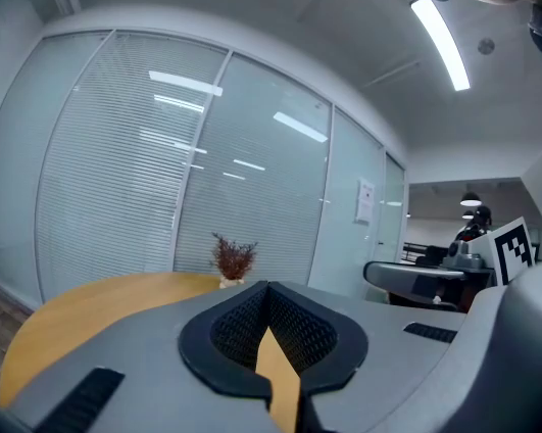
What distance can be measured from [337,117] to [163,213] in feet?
5.573

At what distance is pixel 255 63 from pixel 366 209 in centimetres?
178.0

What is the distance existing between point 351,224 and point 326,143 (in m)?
0.819

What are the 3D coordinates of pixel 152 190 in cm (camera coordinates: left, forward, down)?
(65.6, 71.4, -13.8)

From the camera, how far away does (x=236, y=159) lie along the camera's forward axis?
0.917 meters

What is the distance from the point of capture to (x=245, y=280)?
1005mm

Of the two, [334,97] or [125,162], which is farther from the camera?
[334,97]

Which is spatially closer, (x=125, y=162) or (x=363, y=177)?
(x=125, y=162)

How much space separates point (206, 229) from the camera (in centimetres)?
87.3

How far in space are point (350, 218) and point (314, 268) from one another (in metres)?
0.617

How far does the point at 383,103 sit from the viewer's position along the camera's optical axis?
5.670 ft

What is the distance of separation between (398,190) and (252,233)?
2404 millimetres

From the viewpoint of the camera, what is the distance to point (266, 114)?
38.71 inches

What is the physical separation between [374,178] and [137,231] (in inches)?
88.83

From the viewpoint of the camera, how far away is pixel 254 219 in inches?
39.46

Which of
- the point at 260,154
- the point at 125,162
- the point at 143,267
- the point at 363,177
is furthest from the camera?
the point at 363,177

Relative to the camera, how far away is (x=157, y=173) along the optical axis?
717mm

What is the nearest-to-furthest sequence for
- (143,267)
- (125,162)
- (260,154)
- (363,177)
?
(125,162), (143,267), (260,154), (363,177)

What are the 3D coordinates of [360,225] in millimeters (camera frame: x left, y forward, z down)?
(-966, 1544, 101)

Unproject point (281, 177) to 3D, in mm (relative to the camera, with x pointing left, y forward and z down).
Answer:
(-74, 1067, -278)

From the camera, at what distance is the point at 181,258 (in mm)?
815

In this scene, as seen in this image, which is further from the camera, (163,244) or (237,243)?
(237,243)

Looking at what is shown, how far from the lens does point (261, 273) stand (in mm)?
1057
